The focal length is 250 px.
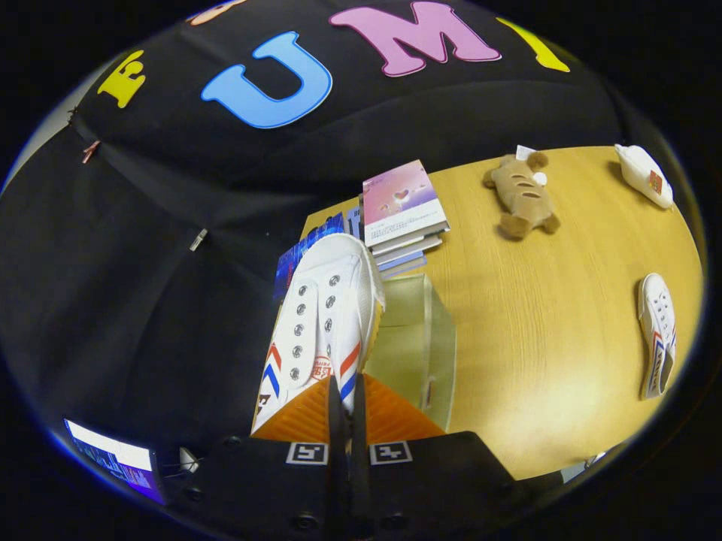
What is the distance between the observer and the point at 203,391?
0.653 m

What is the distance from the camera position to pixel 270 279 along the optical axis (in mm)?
1039

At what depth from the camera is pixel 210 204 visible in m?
0.786

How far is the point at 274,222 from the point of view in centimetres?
91.2

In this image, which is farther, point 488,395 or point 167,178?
point 167,178

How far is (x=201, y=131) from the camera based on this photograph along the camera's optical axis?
0.514 metres

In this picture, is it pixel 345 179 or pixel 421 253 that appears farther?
pixel 345 179

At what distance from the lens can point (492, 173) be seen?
18.03 inches

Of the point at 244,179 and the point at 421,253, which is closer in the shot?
the point at 421,253

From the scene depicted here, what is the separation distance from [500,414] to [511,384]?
0.053 metres

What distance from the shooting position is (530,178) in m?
0.380

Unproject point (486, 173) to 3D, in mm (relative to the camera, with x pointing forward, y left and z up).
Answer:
(493, -302, 266)

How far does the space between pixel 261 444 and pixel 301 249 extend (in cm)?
61.7

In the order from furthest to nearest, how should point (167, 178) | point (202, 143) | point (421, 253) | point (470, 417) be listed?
point (167, 178) > point (202, 143) > point (421, 253) > point (470, 417)

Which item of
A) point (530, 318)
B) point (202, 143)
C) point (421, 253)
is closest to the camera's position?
point (530, 318)

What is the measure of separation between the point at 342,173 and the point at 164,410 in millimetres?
1093

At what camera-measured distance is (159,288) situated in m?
0.647

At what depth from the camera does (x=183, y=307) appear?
2.328ft

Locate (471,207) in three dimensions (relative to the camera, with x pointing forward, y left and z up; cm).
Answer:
(50.4, -25.0, 16.4)

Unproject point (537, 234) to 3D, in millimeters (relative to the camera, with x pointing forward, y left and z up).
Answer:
(378, -336, 83)

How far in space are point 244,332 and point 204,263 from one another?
13.99 inches

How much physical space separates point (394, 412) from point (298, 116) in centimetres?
71.5

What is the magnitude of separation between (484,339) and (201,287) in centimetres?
91.4
